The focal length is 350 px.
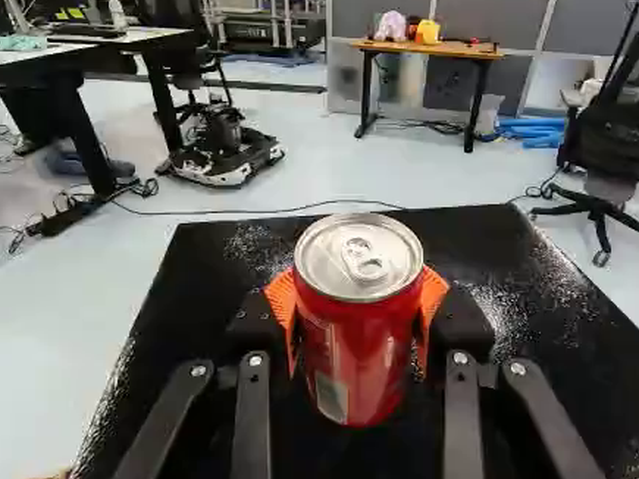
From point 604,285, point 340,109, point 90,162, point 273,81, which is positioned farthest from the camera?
point 273,81

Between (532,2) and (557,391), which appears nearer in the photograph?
(557,391)

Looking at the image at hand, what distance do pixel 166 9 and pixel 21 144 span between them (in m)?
1.53

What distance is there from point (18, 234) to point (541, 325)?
2244mm

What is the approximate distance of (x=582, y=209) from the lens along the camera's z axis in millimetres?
1700

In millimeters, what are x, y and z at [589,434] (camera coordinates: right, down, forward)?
(195, 141, 240)

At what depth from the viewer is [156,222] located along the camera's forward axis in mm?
1888

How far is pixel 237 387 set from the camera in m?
0.12

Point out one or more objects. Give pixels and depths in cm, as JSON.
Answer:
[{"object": "black fridge", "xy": [209, 335], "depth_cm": 32.6}, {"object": "red can", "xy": [348, 356], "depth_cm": 15.6}]

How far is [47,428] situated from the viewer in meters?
1.08

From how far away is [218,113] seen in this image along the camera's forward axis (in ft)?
6.86

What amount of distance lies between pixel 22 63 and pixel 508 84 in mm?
3013

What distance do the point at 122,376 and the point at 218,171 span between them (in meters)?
1.90

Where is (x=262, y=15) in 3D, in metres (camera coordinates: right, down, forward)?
(-0.801, -3.181, 4.858)

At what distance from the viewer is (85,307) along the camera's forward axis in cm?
143.6

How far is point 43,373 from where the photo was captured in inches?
47.85

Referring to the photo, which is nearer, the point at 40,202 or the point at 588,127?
the point at 588,127

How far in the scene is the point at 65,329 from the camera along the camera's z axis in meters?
1.36
